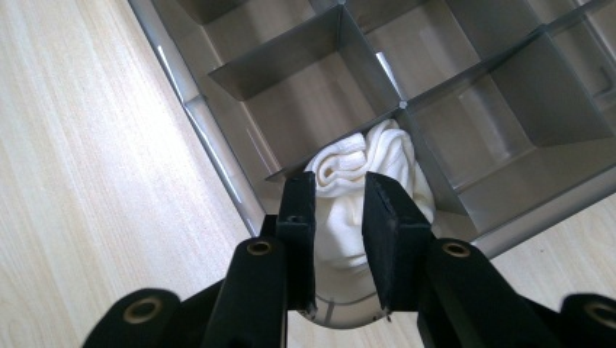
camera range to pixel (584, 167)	12.5 centimetres
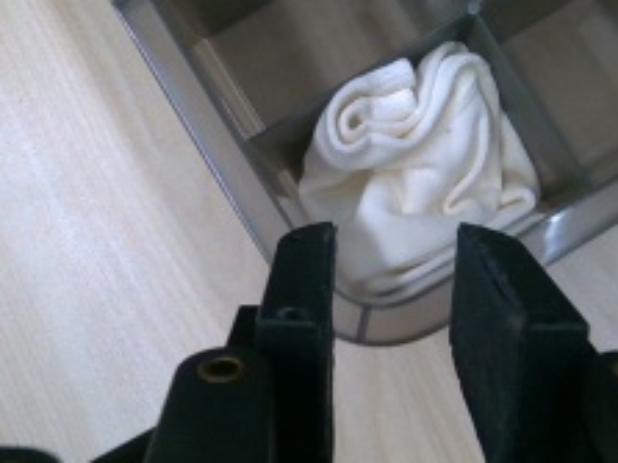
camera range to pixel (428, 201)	17.3 centimetres
